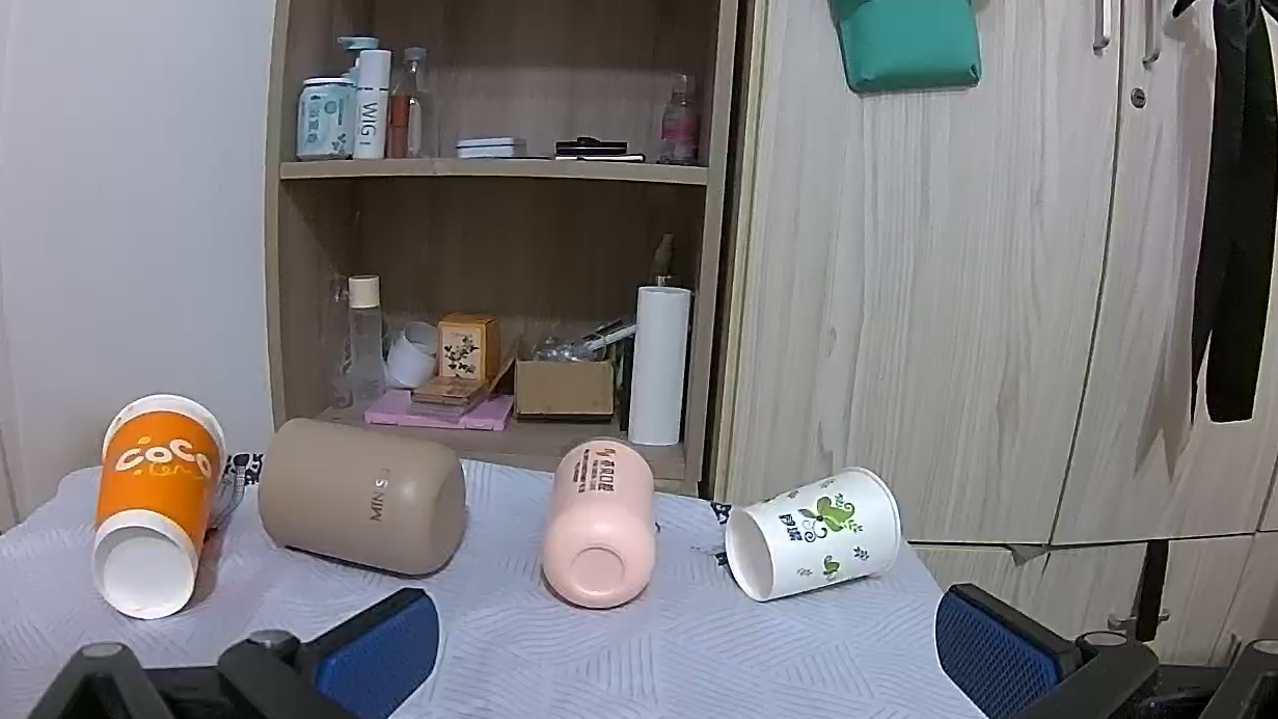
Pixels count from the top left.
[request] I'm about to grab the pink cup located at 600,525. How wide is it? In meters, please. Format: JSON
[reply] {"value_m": 0.058}
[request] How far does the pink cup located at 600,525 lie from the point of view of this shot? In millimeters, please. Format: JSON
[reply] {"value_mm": 391}
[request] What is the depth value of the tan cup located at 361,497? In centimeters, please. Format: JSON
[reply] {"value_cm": 38.4}
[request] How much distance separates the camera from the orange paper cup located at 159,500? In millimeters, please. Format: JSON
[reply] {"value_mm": 339}
